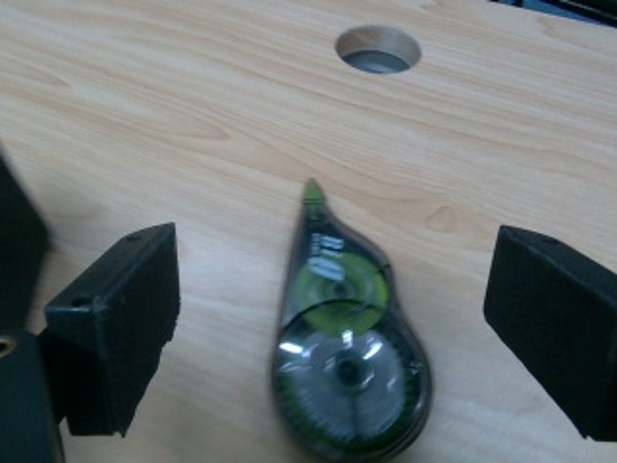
### which one is more distant the correction tape dispenser located at (348, 363) or the wooden table located at (172, 116)
The wooden table.

### please estimate depth for the spot at (191, 213)
Close to 17.4 cm.

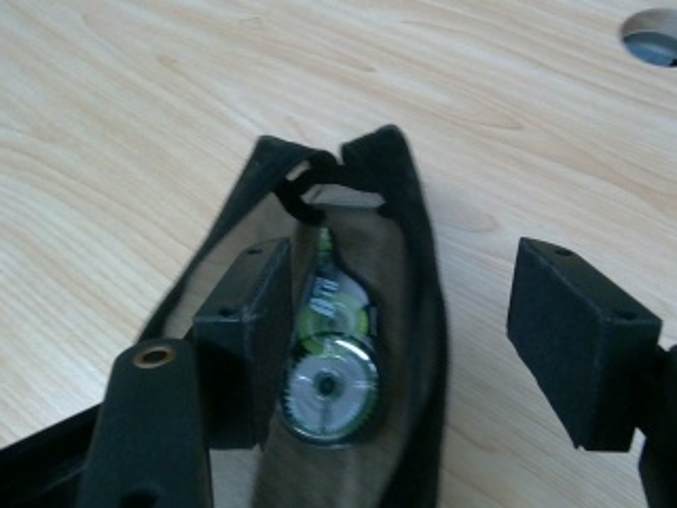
### which one is more distant the spot at (151, 246) or the spot at (140, 96)
The spot at (140, 96).

### please estimate depth for the spot at (187, 56)
Close to 32.1 cm.

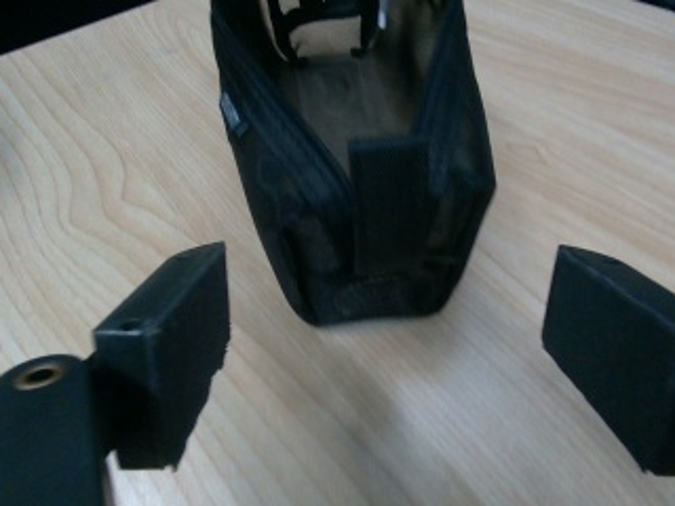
### which one is more distant the spot at (70, 98) or the pouch located at (359, 199)
The spot at (70, 98).

### please estimate depth for the spot at (507, 228)
Close to 19.5 cm.

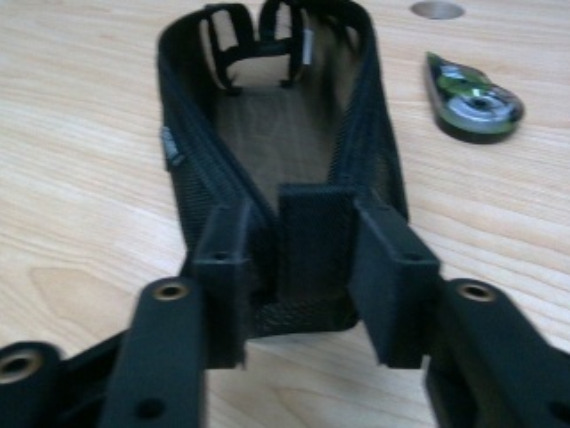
### which one is more distant the spot at (515, 246) or the green correction-tape dispenser located at (472, 98)
The green correction-tape dispenser located at (472, 98).

### please estimate depth for the spot at (314, 403)
Close to 13.8 cm.

